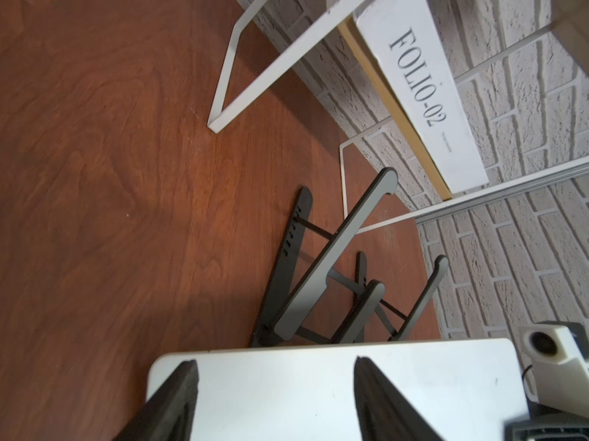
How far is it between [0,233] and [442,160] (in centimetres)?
38.1

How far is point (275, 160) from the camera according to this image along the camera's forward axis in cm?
34.6

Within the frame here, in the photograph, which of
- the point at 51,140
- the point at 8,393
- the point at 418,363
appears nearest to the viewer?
the point at 8,393

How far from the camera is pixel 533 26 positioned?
455 mm

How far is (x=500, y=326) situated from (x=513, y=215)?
11.59 inches

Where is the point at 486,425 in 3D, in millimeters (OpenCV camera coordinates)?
(155, 157, 209)

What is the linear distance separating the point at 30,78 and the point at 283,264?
0.251 m

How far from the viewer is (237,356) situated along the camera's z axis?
0.460ft

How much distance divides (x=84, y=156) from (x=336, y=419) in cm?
24.2

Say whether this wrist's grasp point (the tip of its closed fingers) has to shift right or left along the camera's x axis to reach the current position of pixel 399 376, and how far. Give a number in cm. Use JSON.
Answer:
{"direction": "right", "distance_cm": 8.1}

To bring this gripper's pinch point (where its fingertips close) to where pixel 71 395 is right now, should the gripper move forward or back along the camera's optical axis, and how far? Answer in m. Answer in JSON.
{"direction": "forward", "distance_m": 0.034}

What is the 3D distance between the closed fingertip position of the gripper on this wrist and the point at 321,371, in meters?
0.082

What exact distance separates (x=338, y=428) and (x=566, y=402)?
250mm

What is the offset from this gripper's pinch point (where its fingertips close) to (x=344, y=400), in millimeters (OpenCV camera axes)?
(39, 60, 71)

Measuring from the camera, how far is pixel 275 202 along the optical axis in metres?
0.318

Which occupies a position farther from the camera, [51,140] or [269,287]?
[269,287]

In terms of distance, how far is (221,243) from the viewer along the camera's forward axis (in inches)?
9.31

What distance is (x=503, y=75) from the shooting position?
52.4cm

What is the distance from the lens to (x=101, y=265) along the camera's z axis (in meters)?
0.156

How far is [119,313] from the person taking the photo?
0.156m

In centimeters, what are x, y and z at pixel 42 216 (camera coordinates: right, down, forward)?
(-15.4, -0.2, 14.1)

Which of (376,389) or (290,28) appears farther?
(290,28)

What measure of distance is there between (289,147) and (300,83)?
17.6 cm

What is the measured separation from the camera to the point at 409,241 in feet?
2.445

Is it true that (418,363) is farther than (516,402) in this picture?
No

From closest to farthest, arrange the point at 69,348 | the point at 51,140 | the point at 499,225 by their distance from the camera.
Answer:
the point at 69,348 < the point at 51,140 < the point at 499,225

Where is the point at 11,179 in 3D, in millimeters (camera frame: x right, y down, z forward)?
(-167, -23, 135)
